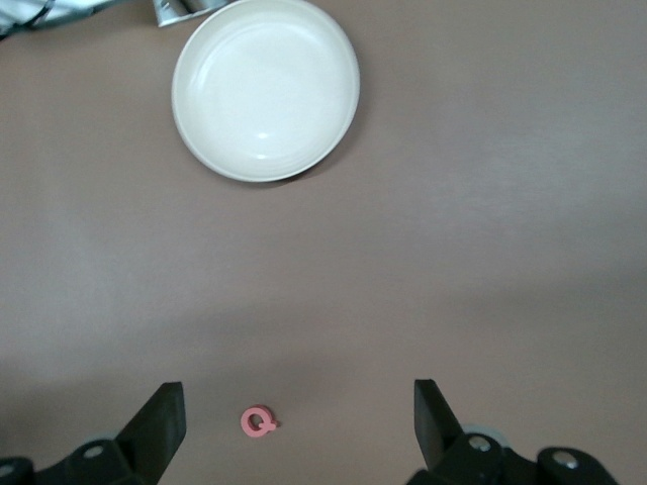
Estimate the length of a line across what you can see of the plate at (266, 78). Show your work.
Actual size ~ 20.1 cm
Edges: (172, 90), (358, 90)
Apparent size = 358 - 172 = 186 px
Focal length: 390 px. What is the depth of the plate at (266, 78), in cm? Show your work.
Distance = focal length * actual size / apparent size = 390 * 20.1 / 186 = 42.1 cm
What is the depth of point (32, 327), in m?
0.461
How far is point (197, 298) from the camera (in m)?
0.440
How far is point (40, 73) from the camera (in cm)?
46.4
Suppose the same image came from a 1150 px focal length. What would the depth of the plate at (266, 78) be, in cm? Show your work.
Distance = focal length * actual size / apparent size = 1150 * 20.1 / 186 = 124.3 cm
